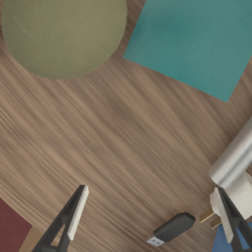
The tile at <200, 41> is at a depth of 11.0 centimetres.
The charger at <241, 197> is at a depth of 12.7 centimetres.
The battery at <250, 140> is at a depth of 11.3 centimetres.
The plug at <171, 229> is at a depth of 16.4 centimetres.
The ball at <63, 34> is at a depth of 7.0 centimetres.
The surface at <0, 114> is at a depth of 15.4 centimetres.
